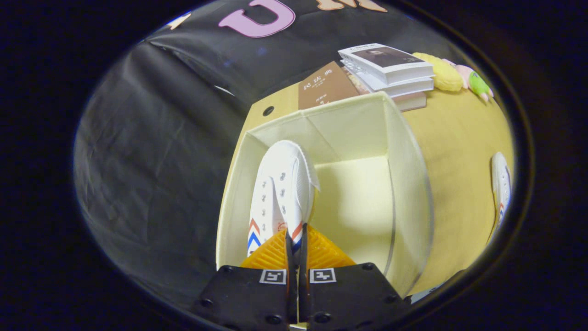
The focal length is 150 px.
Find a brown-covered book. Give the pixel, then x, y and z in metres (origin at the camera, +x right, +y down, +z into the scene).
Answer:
(326,85), at (0.075, -0.258, 0.331)

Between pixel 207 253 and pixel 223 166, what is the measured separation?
52.0 centimetres

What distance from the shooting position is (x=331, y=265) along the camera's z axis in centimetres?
7.7

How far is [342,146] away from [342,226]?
0.521ft

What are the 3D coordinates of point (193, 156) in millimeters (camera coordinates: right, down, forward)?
(-490, -83, 585)

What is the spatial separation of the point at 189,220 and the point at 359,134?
2.389 feet

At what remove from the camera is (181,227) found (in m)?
0.47

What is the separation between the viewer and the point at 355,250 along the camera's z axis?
8.39 inches

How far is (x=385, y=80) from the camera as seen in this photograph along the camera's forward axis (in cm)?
20.8

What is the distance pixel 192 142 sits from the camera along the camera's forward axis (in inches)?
22.72

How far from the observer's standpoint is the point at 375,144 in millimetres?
203

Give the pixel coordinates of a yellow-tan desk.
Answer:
(459,152)

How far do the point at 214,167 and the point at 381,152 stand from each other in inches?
28.27

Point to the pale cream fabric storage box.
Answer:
[409,193]

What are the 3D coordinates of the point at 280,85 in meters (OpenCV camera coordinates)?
(-0.093, -0.527, 0.682)

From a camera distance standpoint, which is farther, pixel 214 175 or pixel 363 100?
pixel 214 175

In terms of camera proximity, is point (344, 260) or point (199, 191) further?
point (199, 191)

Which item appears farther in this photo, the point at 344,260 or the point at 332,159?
the point at 332,159

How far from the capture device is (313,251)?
0.309 feet

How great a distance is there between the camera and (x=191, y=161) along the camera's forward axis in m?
0.57
